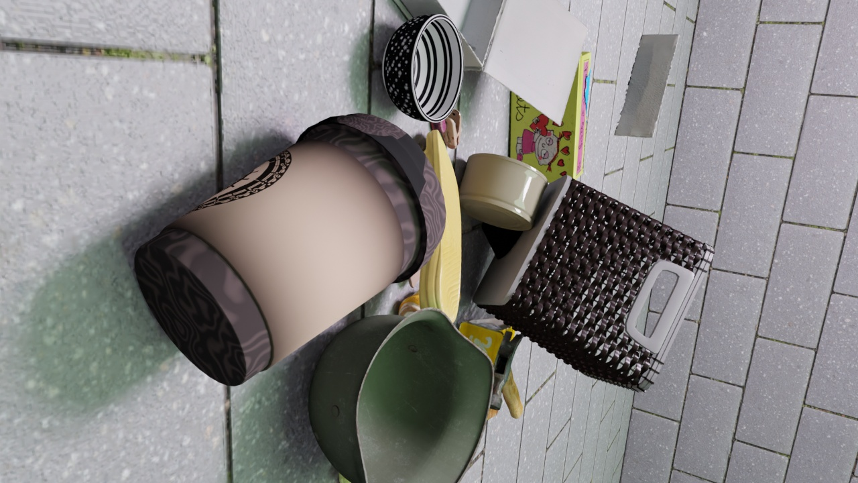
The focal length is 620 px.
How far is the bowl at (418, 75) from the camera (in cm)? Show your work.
Opposite edges: (425, 14), (426, 121)
Actual span ≈ 12.6 cm
Span in the image = √((426 - 425)² + (121 - 14)²) = 107 px
Depth = focal length × actual span / span in the image = 620 × 12.6 / 107 = 73.0 cm
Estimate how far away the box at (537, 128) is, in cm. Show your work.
Opposite edges: (583, 51), (572, 178)
Actual span ≈ 22.0 cm
Span in the image = √((583 - 572)² + (178 - 51)²) = 127 px
Depth = focal length × actual span / span in the image = 620 × 22.0 / 127 = 107.4 cm
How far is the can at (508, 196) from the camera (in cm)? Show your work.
Opposite edges: (462, 178), (538, 203)
Actual span ≈ 12.2 cm
Span in the image = √((538 - 462)² + (203 - 178)²) = 80 px
Depth = focal length × actual span / span in the image = 620 × 12.2 / 80 = 94.5 cm
